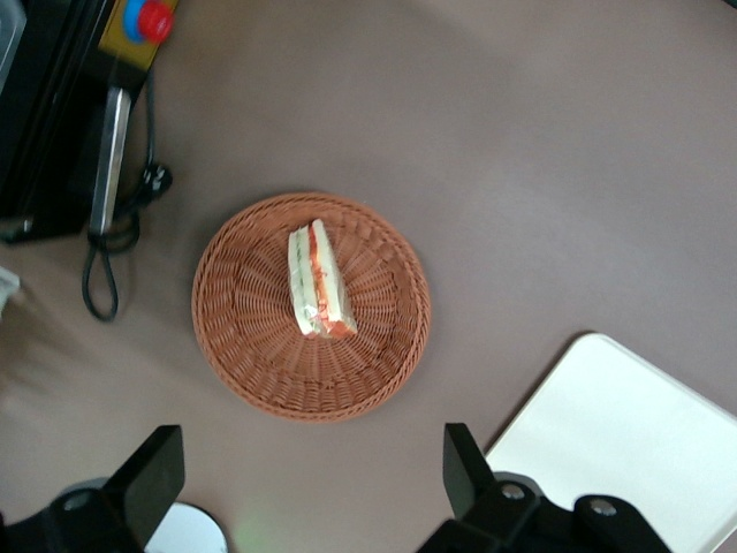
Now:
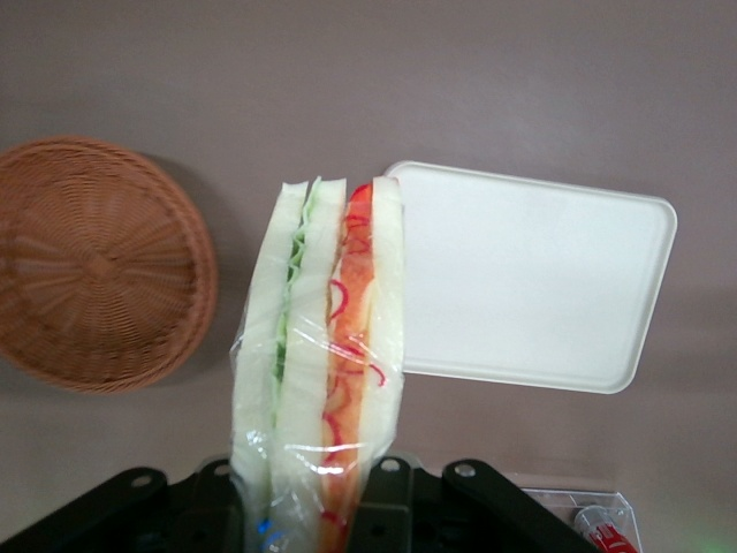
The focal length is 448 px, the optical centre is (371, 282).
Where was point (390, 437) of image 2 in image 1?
moved
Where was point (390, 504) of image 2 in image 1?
on the gripper
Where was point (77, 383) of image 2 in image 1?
[248, 394]
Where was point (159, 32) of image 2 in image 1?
[461, 146]
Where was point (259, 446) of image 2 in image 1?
moved
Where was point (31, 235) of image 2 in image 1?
[269, 255]
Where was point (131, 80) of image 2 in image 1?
[419, 171]
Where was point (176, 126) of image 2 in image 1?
[434, 222]
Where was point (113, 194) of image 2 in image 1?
[357, 254]
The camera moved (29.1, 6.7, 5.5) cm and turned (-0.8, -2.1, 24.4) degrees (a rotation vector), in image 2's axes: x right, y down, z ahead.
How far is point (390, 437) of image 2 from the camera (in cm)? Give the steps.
In image 1: it moved, so can't triangulate
Depth by eye ≈ 11.5 cm
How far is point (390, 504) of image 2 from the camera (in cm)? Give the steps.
In image 1: it moves with the camera, so can't triangulate
Depth by eye ≈ 9.5 cm
